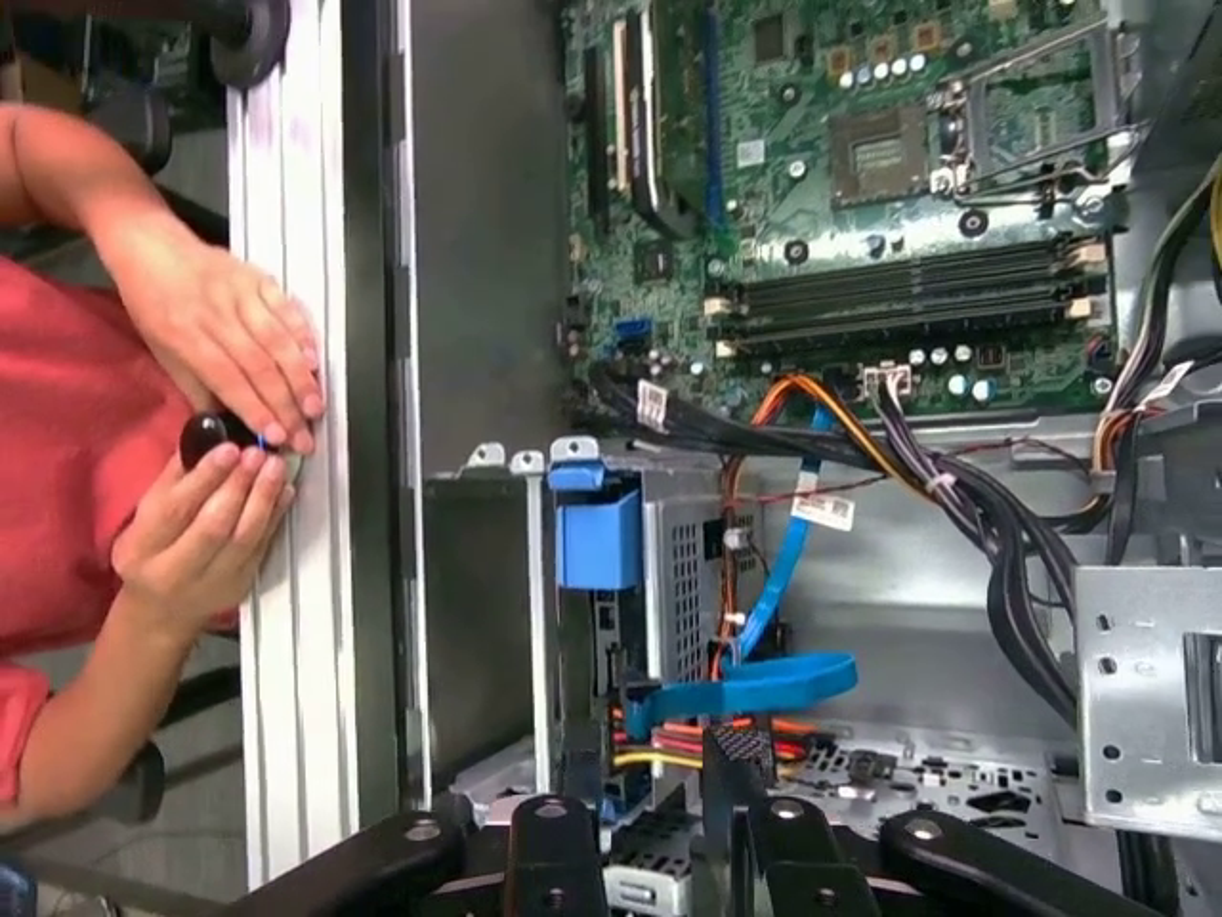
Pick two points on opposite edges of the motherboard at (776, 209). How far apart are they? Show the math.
Physical size ≈ 25.4 cm
Edge pixels: (569, 209), (1121, 209)
Size in the image = 1121 − 569 = 552 px
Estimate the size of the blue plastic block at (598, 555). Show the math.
Physical size ≈ 2.7 cm
Edge pixels: (597, 504), (600, 590)
Size in the image = √((600 − 597)² + (590 − 504)²) = 86 px
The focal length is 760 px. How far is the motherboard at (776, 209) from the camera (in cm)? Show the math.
Distance = focal length × physical size ÷ size in the image = 760 × 25.4 ÷ 552 = 35.0 cm
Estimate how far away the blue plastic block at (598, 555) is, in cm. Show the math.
Distance = focal length × physical size ÷ size in the image = 760 × 2.7 ÷ 86 = 23.9 cm
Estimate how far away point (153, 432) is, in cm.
67.9
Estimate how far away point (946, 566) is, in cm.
34.3
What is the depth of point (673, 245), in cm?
38.3
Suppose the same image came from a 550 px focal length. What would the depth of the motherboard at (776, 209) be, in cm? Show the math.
Distance = focal length × physical size ÷ size in the image = 550 × 25.4 ÷ 552 = 25.3 cm
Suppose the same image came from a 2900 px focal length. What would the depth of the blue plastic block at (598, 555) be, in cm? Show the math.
Distance = focal length × physical size ÷ size in the image = 2900 × 2.7 ÷ 86 = 91.0 cm
